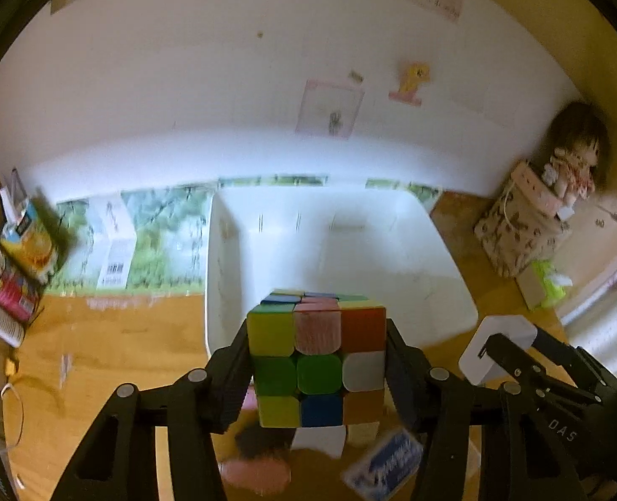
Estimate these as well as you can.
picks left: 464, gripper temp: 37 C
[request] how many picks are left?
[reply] 464 picks
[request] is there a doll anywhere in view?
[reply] Yes, there's a doll with dark hair at the right.
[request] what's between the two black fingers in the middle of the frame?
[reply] A multicoloured puzzle cube is between the two fingers.
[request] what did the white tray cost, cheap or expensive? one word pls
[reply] Unknown
[request] From the camera, how far is the scrambled colour cube seen at (319, 370)? (Unit: meters)
[reply] 0.094 m
